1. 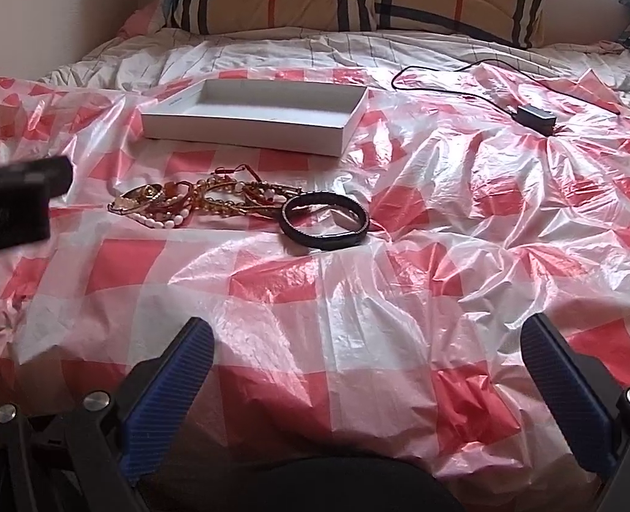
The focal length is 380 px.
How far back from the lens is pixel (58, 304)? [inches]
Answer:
9.0in.
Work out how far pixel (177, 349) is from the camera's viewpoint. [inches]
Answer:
3.8in.
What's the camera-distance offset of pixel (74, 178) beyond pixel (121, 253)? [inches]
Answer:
5.4in.
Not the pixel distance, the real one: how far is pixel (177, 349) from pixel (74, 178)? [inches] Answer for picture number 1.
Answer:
16.2in.
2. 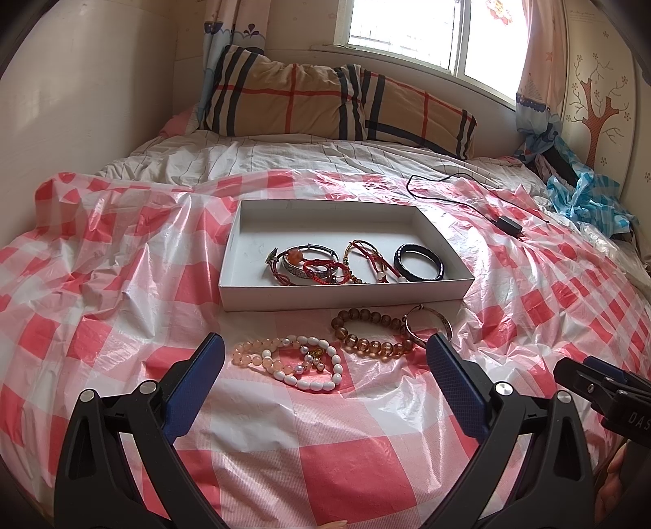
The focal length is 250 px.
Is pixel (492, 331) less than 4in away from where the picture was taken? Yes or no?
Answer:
No.
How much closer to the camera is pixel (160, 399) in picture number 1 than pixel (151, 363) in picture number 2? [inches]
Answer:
2.8in.
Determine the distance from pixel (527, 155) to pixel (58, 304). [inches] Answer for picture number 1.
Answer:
19.7in.
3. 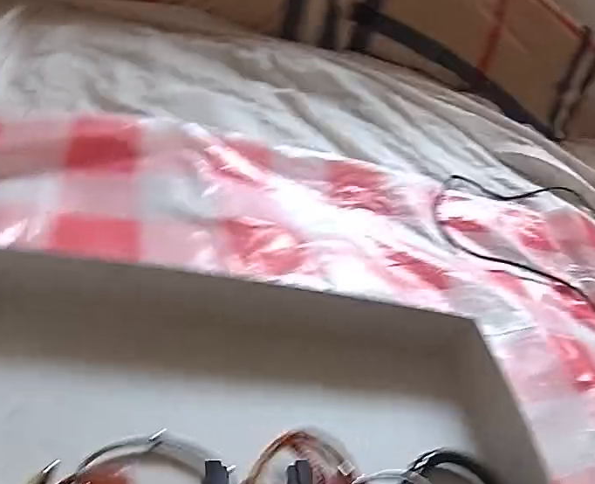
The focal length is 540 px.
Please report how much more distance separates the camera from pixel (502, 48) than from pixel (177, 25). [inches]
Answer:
7.2in.
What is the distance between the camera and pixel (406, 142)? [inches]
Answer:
25.8in.
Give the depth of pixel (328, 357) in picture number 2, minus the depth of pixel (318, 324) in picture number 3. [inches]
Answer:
-3.1in.
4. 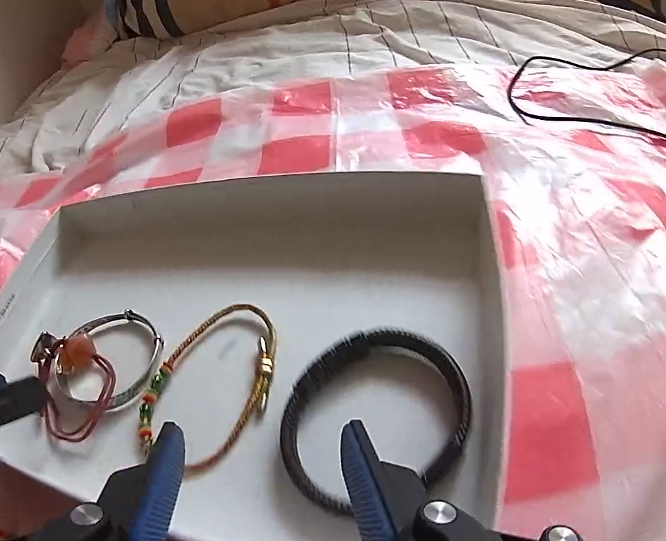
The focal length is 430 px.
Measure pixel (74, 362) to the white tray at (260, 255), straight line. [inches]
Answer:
4.8in.
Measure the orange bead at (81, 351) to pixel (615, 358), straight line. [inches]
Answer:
10.4in.
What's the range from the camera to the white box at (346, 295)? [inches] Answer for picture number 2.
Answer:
9.6in.
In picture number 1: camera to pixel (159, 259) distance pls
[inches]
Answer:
9.8in.
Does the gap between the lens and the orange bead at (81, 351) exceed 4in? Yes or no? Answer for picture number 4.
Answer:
Yes.
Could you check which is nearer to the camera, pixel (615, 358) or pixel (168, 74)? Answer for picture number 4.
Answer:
Pixel (615, 358).
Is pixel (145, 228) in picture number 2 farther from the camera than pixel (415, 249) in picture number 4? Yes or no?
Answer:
Yes.
